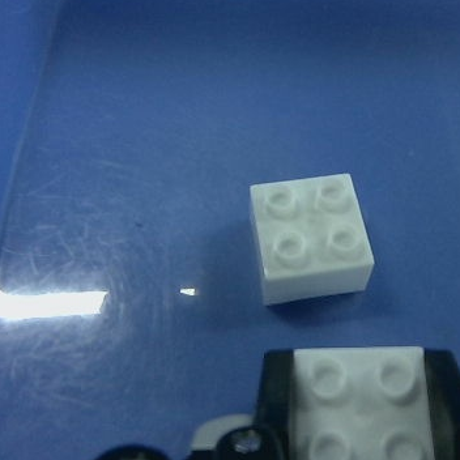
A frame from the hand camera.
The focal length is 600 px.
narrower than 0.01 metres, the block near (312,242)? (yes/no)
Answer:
no
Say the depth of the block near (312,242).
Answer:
Depth: 17.6 centimetres.
